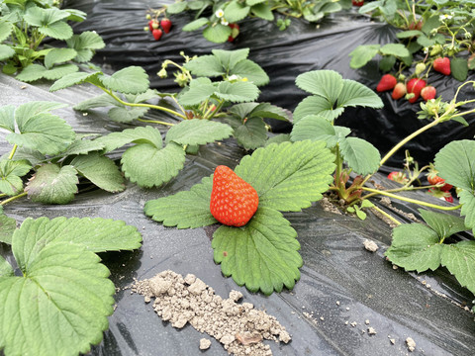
Q: Work out how far the red strawberry cluster near (x=414, y=83) is from the camera's viewpoint.
A: 60.6 cm
Q: real length of the red strawberry cluster near (x=414, y=83)?
A: 10.1 cm
Q: Say how far the red strawberry cluster near (x=414, y=83) is from the green strawberry leaf near (x=72, y=235).
A: 48.8 cm
Q: Judging by the image, how wide do you think the ripe red strawberry near (x=232, y=198) is?
A: 3.3 cm
Q: Do you know how wide the strawberry stem near (x=411, y=200) is?
A: 0.3 cm
